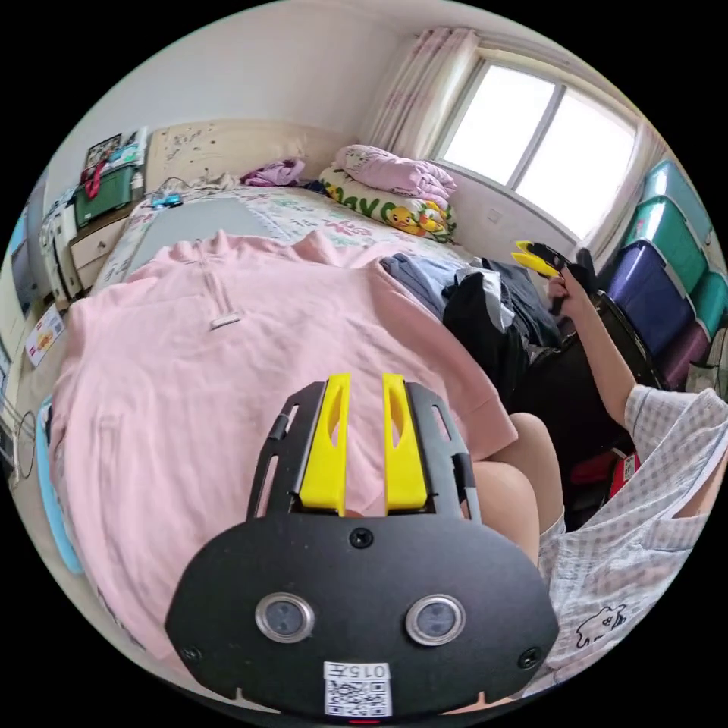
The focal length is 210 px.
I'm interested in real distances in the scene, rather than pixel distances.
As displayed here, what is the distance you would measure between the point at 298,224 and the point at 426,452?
83.2 cm

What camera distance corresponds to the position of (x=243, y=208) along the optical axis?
66.2 centimetres

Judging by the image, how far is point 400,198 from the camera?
36.21 inches

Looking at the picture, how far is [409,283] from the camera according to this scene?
16.04 inches

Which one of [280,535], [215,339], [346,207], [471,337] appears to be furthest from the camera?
[346,207]

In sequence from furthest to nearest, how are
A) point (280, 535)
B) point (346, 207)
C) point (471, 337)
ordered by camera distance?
point (346, 207), point (471, 337), point (280, 535)

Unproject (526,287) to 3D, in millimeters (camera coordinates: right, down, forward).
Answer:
(604, -313, 644)

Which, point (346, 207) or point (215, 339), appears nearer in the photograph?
point (215, 339)

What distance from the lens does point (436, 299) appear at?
386mm

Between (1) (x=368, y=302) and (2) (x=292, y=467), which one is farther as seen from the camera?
(1) (x=368, y=302)

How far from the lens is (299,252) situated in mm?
441

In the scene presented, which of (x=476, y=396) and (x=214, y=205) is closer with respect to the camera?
(x=476, y=396)

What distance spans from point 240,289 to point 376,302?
0.239 meters

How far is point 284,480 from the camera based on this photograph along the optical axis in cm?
6.3

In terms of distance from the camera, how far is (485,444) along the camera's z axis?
0.824 ft

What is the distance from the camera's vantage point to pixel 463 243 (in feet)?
4.268

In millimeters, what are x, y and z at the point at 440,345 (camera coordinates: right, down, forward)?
(111, -38, 319)

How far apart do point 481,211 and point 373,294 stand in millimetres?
1426

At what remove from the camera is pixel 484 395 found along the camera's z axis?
0.277 meters

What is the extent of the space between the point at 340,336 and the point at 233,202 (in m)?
1.073

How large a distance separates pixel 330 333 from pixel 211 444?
0.671 feet

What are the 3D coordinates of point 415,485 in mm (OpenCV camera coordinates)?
(16, 38, 63)

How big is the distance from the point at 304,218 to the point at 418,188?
0.649m
